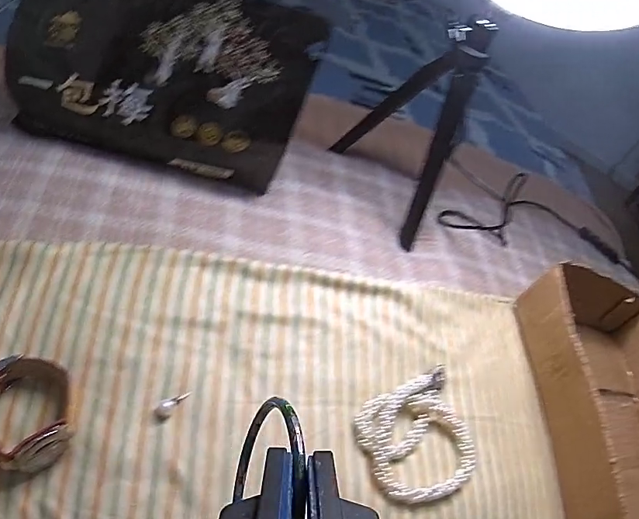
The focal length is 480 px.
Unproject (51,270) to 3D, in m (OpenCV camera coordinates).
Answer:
(-0.162, 0.001, 0.260)

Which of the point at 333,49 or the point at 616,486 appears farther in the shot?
the point at 333,49

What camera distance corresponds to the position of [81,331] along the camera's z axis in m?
0.244

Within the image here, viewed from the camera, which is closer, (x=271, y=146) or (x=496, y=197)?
(x=271, y=146)

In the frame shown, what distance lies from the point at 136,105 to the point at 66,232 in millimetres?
106

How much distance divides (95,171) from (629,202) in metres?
2.154

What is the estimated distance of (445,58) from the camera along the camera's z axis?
354mm

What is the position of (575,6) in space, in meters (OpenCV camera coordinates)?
(0.193, -0.201, 0.290)

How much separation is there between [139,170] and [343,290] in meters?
0.179

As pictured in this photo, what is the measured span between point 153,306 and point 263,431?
0.098m

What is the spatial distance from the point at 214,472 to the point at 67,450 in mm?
78

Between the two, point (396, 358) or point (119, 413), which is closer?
point (119, 413)

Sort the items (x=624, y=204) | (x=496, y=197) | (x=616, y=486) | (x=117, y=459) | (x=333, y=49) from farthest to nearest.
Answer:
(x=624, y=204) > (x=333, y=49) > (x=496, y=197) > (x=616, y=486) > (x=117, y=459)

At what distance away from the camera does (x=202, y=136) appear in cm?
33.6

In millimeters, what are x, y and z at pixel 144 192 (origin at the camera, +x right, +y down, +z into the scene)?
(-126, -53, 333)

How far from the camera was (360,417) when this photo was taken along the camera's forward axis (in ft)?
0.904

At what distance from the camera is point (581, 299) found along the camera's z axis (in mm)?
407

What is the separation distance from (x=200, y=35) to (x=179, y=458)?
0.887ft

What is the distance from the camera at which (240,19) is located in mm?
298

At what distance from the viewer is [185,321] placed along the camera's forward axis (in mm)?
275

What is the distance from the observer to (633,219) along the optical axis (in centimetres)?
177.1

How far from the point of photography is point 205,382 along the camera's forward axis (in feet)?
0.842

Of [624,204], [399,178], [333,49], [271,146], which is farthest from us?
[624,204]
